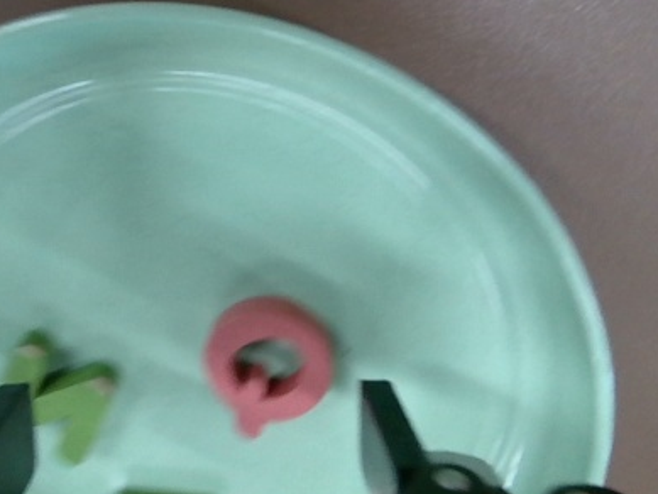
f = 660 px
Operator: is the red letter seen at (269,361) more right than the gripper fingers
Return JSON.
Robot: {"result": true}
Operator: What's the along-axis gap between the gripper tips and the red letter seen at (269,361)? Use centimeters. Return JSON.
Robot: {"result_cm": 0.7}
